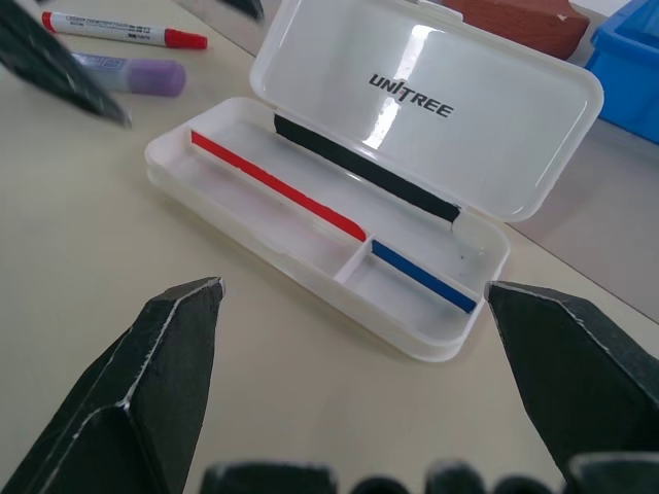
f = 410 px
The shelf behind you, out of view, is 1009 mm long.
Prompt: Pixel (486, 245) is how far from the camera?
Response: ~23.3 centimetres.

Prompt: Depth to pixel (310, 255), please.
Response: ~21.1 centimetres.

Prompt: Work out which of pixel (567, 379) and the thin red stick at (272, 185) is closer to the camera.
Response: Pixel (567, 379).

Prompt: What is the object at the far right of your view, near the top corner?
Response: a blue plastic bin

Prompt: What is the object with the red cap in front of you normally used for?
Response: writing or drawing

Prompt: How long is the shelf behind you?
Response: 1009 mm

Prompt: I want the depth gap: how far behind the thin blue stick at (421, 276) is the red marker at (123, 28)?
Response: ~11.8 centimetres.

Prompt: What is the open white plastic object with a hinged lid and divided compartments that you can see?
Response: a storage case

